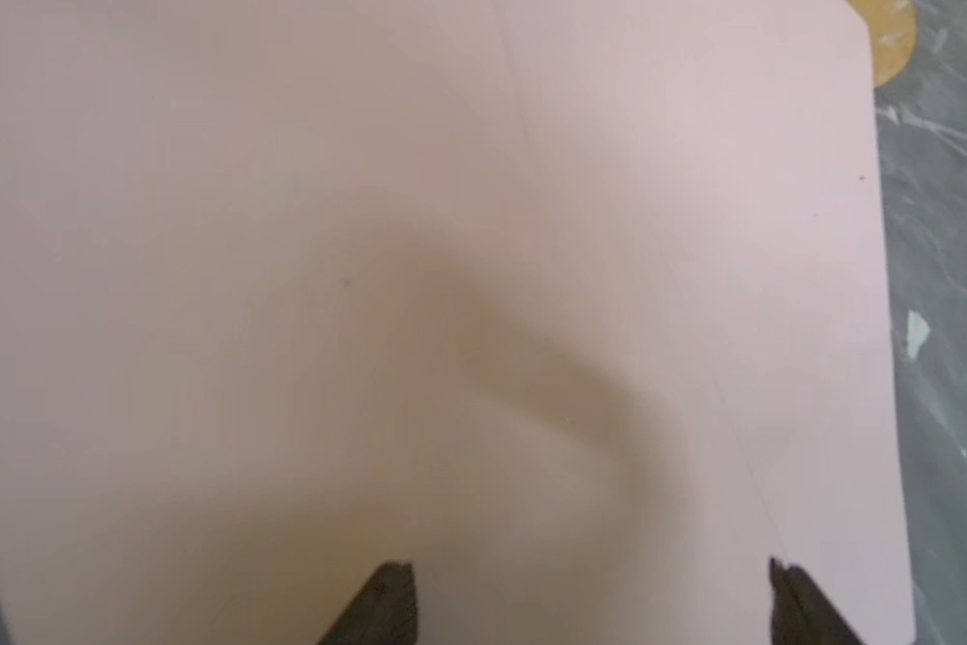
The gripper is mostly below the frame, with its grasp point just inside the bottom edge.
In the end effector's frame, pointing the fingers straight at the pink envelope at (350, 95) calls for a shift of 4 centimeters left and 6 centimeters up.
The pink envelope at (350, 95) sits 8 centimeters from the gripper's fingertips.
